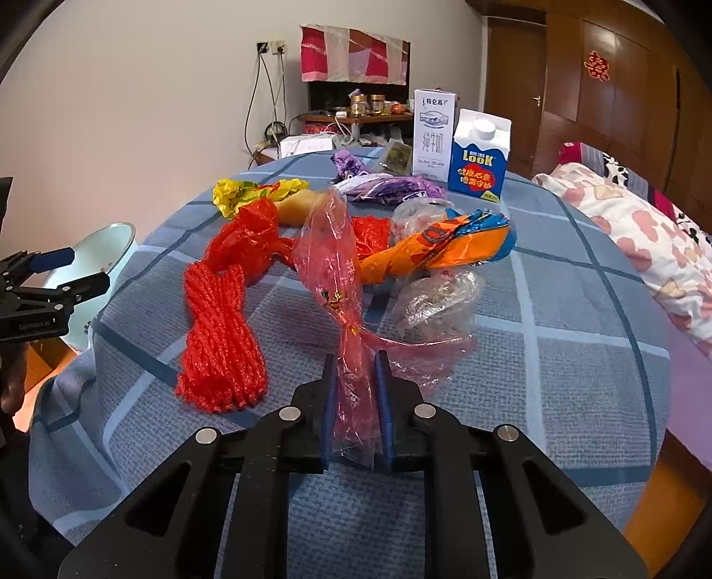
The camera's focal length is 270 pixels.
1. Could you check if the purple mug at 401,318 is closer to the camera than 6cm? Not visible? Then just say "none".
none
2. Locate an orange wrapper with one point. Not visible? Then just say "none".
440,254
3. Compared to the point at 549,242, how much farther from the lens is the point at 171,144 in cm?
76.4cm
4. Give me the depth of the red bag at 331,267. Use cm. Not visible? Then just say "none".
12.9cm
